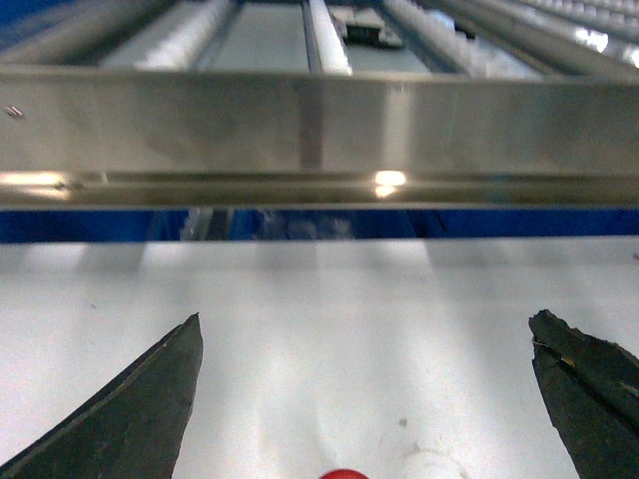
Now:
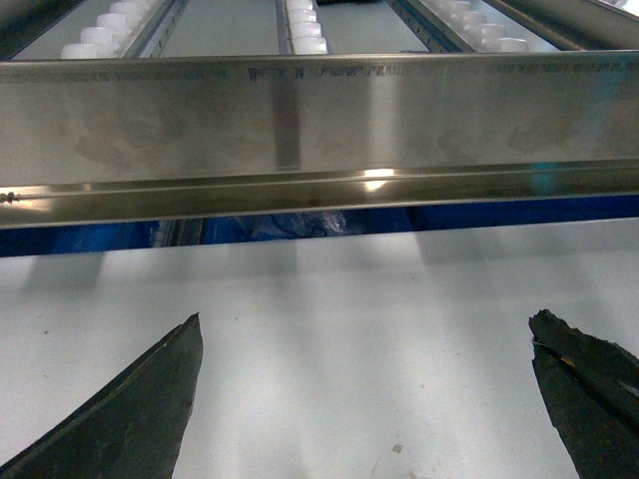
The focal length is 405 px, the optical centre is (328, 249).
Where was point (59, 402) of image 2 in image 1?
[103, 366]
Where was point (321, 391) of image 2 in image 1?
[335, 370]
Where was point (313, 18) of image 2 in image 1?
[340, 48]
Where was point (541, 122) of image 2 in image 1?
[534, 137]
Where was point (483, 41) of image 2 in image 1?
[488, 72]
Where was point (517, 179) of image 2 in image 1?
[515, 188]
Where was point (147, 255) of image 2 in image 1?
[185, 247]
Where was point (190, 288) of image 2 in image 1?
[220, 277]
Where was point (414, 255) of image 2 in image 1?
[423, 259]
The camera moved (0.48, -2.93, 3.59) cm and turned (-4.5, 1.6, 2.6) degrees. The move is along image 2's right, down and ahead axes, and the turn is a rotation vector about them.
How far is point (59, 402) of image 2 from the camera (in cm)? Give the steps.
In image 1: (103, 366)
Lens distortion: small
Corrected for the turn = (103, 366) rotated by (4.5, -1.6, -2.6) degrees = (98, 344)
Shift in y = 344 - 402 = -58 px
Pixels from centre = 344 - 249 = 95 px
Depth = (focal length * move down - pixels from centre * move ahead) / shift = (405 * (-2.93) - 95 * 3.59) / (-58) = (-1186.65 - 341.05) / (-58) = -1527.7 / (-58) = 26.3 cm
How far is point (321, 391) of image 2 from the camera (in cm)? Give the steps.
In image 1: (335, 370)
Lens distortion: small
Corrected for the turn = (335, 370) rotated by (4.5, -1.6, -2.6) degrees = (328, 336)
Shift in y = 336 - 391 = -55 px
Pixels from centre = 336 - 249 = 87 px
Depth = (focal length * move down - pixels from centre * move ahead) / shift = (405 * (-2.93) - 87 * 3.59) / (-55) = (-1186.65 - 312.33) / (-55) = -1498.98 / (-55) = 27.3 cm
